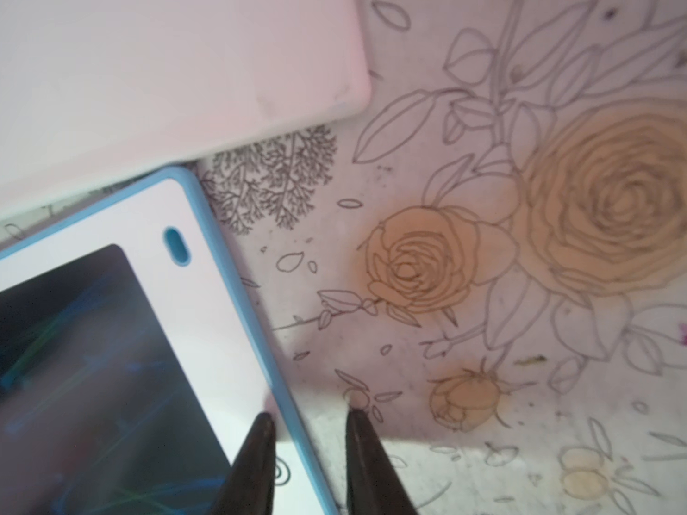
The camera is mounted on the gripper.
Give the depth of the spot at (634, 288) relative to the camera. No need to be exact.
Approximately 8 cm
Estimate the camera's range to the spot at (239, 136). No need to be exact.
Approximately 7 cm
Could you estimate how far the spot at (520, 115) is from the camera? No need to be exact.
Approximately 7 cm
I want the one farther from the camera, the spot at (48, 493) or the spot at (162, 226).
The spot at (48, 493)
Okay, the spot at (277, 501) versus the spot at (221, 218): which one's closer to the camera?
The spot at (221, 218)
How far is it from the spot at (48, 493) over to the spot at (162, 226)? No need to be exact.
Approximately 11 cm
